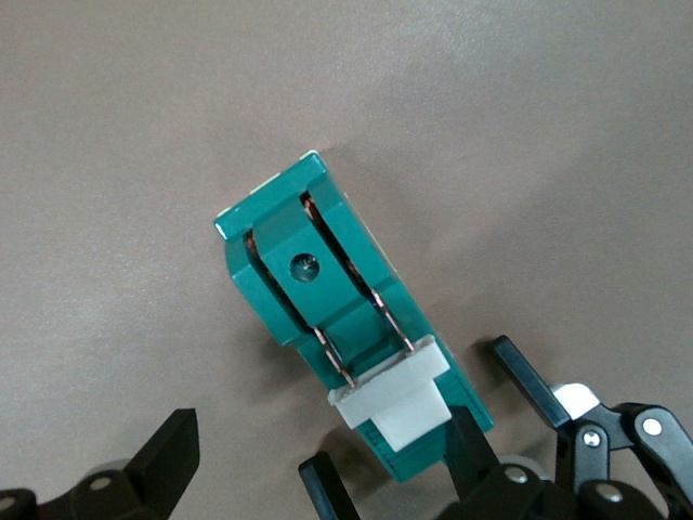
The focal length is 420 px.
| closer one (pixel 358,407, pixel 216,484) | Pixel 358,407. |
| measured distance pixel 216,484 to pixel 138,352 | 6.8 cm. |
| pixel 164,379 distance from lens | 17.6 cm. |
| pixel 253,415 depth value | 17.9 cm. |
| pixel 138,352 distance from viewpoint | 17.4 cm. |
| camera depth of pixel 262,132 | 16.1 cm. |
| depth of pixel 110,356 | 17.4 cm. |
